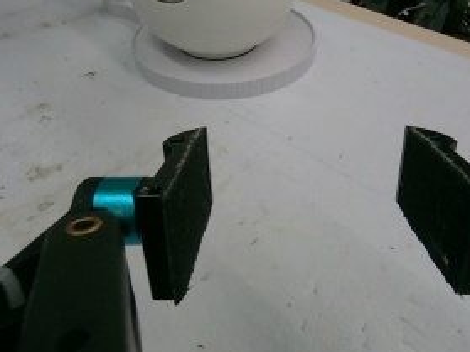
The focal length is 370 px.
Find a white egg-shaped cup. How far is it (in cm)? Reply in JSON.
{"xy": [214, 16], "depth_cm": 25.6}
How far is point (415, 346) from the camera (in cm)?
16.4
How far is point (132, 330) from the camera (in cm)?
5.2
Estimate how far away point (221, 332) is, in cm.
16.7
